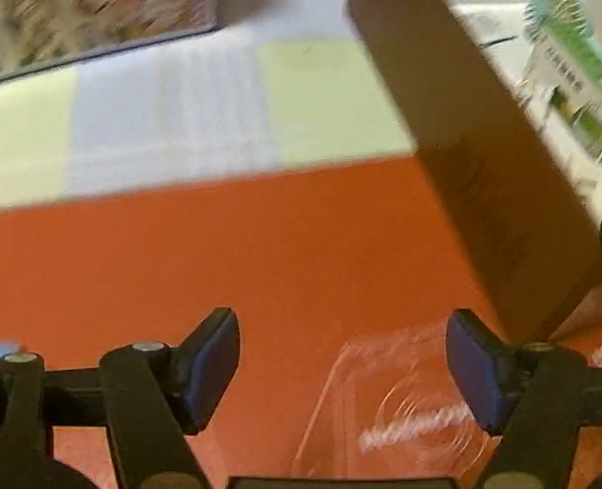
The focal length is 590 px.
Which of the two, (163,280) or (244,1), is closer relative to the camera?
(163,280)

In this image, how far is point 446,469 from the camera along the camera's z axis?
28.4cm

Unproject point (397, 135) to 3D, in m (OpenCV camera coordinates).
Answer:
(0.070, -0.079, 0.415)

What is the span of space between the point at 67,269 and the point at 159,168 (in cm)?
9.3

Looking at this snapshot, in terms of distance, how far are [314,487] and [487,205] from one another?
0.923 feet

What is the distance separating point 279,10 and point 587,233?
0.354 m

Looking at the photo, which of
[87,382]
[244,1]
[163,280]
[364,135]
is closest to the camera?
[87,382]

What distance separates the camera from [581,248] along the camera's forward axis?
24.3 centimetres

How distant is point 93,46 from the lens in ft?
1.378

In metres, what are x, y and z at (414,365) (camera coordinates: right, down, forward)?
(0.062, 0.068, 0.317)

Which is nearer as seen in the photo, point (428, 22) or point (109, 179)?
point (428, 22)

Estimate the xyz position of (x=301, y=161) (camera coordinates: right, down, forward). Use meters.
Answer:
(0.000, -0.056, 0.394)

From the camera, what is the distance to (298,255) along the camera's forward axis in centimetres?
35.3

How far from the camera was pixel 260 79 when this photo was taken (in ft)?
1.429

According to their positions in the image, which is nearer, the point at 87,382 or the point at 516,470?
the point at 516,470

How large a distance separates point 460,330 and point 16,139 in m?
0.360

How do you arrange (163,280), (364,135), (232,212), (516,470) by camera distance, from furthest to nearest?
(364,135), (232,212), (163,280), (516,470)

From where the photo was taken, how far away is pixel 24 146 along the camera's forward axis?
0.378 m

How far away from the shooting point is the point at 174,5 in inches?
16.57

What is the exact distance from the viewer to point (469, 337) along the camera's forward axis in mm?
124

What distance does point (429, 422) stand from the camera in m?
0.298

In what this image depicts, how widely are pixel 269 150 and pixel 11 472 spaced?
348mm

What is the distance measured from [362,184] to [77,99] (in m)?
0.221
